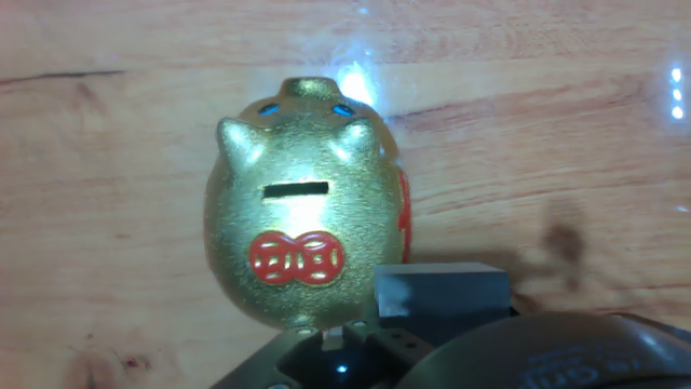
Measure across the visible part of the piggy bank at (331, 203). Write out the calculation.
Real size ≈ 12.1 cm
Edge pixels: (205, 203), (409, 203)
Size in the image = 409 - 205 = 204 px
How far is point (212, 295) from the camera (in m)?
0.386
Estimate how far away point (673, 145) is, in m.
0.369
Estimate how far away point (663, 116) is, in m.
0.368
